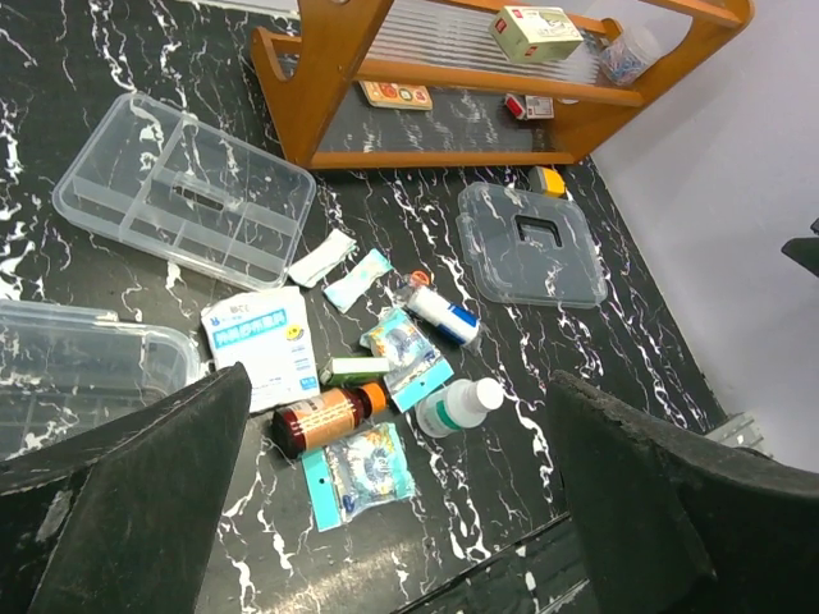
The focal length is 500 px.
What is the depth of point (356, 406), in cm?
44.5
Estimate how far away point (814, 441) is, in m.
0.71
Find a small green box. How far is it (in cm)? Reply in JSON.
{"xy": [532, 35], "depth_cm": 55.1}
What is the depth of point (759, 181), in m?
0.71
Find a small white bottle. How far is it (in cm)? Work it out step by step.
Position in the image: (456, 408)
Edges: (450, 385), (470, 426)
Span in pixels = √((470 − 450)² + (426 − 385)²) = 46 px
Real span ≈ 4.2 cm
Depth = focal length × real span ÷ span in pixels = 500 × 4.2 ÷ 46 = 45.7 cm
